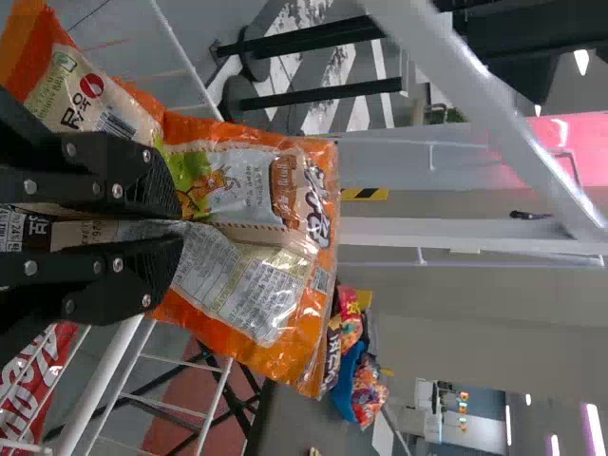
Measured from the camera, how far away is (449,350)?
65.01 inches

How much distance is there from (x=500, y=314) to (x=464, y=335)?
0.652ft

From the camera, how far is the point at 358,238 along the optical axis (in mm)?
271

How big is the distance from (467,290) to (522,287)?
0.193 meters

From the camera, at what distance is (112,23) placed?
1357 mm

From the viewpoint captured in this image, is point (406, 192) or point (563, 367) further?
point (406, 192)

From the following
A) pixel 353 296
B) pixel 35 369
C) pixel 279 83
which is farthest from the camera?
pixel 279 83

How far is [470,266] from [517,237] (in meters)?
1.351

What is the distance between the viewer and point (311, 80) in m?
3.107

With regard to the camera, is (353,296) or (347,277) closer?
(353,296)

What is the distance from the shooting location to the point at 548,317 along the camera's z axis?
1.318 metres

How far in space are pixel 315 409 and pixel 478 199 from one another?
47.21 inches

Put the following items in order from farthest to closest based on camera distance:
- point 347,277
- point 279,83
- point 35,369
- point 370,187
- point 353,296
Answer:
1. point 279,83
2. point 370,187
3. point 347,277
4. point 353,296
5. point 35,369

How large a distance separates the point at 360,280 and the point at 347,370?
1.540ft

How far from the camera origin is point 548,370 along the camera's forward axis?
1553 mm

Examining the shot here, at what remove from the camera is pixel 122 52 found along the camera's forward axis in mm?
1408

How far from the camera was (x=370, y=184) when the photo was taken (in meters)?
2.103

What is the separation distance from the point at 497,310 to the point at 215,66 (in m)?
1.751

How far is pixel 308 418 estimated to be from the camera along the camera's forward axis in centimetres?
107.4

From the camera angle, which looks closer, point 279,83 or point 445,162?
point 445,162

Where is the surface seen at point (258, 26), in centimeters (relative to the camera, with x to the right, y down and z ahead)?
(-30.4, -123.4, 229.1)

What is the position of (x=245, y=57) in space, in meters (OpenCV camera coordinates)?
(-0.359, -0.967, 2.136)

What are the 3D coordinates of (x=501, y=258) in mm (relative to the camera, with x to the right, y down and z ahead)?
(752, 129, 1453)
